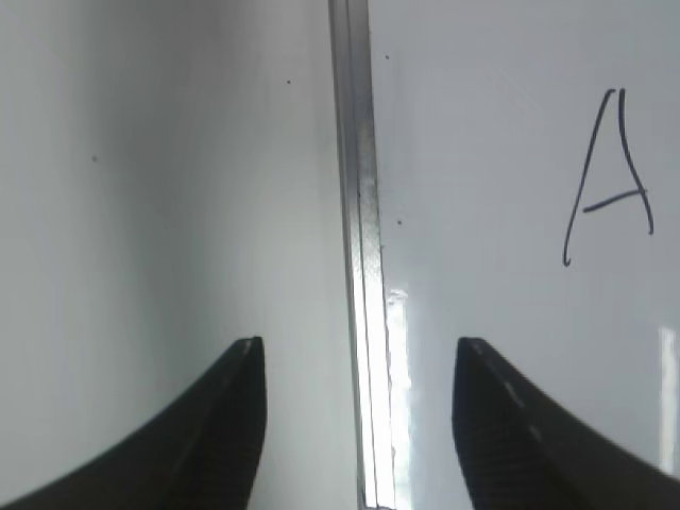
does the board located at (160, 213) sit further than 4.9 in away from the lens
Yes.

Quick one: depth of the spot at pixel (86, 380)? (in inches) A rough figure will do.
The spot at pixel (86, 380) sits about 11 in away.

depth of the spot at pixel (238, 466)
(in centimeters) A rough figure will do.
10 cm from the camera.

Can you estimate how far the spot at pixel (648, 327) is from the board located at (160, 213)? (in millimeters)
It's about 271 mm.

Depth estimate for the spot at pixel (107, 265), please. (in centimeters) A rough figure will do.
It's 27 cm away.

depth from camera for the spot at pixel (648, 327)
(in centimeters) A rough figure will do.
29 cm.

